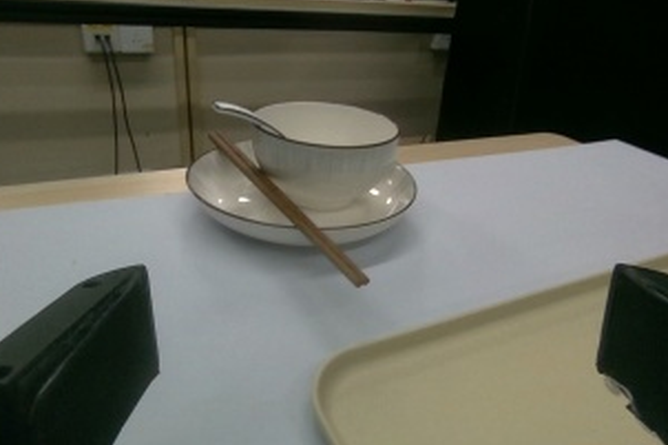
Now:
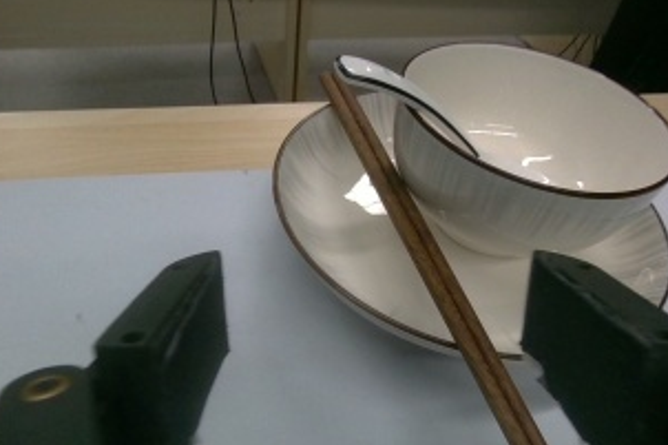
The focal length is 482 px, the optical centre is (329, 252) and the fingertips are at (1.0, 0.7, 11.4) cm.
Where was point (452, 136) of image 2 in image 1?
[276, 132]
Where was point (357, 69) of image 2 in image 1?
[224, 105]
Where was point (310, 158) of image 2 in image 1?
[208, 177]
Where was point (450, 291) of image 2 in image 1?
[297, 214]
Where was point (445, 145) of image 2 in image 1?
[274, 136]
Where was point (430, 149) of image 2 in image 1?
[269, 144]
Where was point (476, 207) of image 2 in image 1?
[298, 167]
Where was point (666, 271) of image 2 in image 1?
[411, 194]
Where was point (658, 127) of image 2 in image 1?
[387, 122]
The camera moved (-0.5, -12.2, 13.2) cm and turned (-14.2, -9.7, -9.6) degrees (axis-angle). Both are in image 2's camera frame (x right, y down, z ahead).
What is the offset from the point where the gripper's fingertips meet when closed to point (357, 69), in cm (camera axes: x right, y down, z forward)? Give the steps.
In image 1: (224, 105)
Lens distortion: small
With the camera's turn undone = (224, 105) rotated by (14.2, 9.7, 9.6) degrees = (339, -45)
Shift in y = -45 - 69 = -114 px
Pixels from centre = -45 - 252 = -297 px
Depth = (focal length · move down - pixels from centre · move ahead) / shift = (482 · (-12.2) - (-297) · 13.2) / (-114) = (-5880.4 - (-3920.4)) / (-114) = -1960 / (-114) = 17.2 cm
Right of the camera = (x - centre x) · depth / focal length = (357 - 329) · 17.2 / 482 = 1.0 cm
Down from the camera = (y - centre y) · depth / focal length = (69 - 252) · 17.2 / 482 = -6.5 cm
Offset = (right, down, depth) - fingertips = (1.0, -6.5, 17.2) - (1.0, 0.7, 11.4) = (0.0, -7.2, 5.8) cm
If I closed now, would that point be between the fingertips? no
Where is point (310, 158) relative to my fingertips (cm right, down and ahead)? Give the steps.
In image 1: (208, 177)
Lens distortion: small
With the camera's turn undone = (208, 177) rotated by (14.2, 9.7, 9.6) degrees = (311, 37)
Shift in y = 37 - 158 = -121 px
Pixels from centre = 37 - 252 = -215 px
Depth = (focal length · move down - pixels from centre · move ahead) / shift = (482 · (-12.2) - (-215) · 13.2) / (-121) = (-5880.4 - (-2838)) / (-121) = -3042.4 / (-121) = 25.1 cm
Right of the camera = (x - centre x) · depth / focal length = (310 - 329) · 25.1 / 482 = -1.0 cm
Down from the camera = (y - centre y) · depth / focal length = (158 - 252) · 25.1 / 482 = -4.9 cm
Offset = (right, down, depth) - fingertips = (-1.0, -4.9, 25.1) - (1.0, 0.7, 11.4) = (-2.0, -5.6, 13.7) cm
If I closed now, would that point be between the fingertips? no
